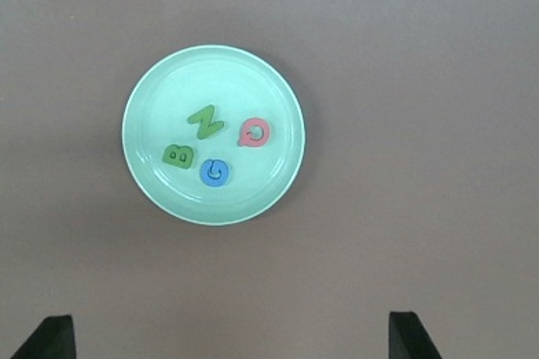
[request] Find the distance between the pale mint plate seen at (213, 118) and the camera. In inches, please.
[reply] The pale mint plate seen at (213, 118) sits about 23.5 in away.
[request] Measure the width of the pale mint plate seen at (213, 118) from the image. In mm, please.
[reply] Something like 198 mm.
